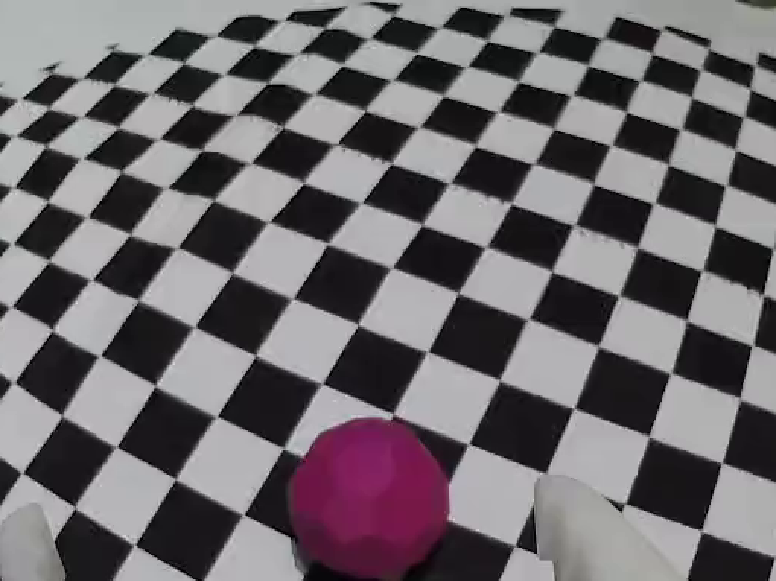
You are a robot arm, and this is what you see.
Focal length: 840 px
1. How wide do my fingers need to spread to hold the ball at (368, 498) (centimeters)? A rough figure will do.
~3 cm
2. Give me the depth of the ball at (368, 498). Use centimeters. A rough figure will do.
~16 cm
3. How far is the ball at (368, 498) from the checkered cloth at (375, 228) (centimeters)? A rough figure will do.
~10 cm
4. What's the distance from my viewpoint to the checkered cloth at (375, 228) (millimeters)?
~236 mm
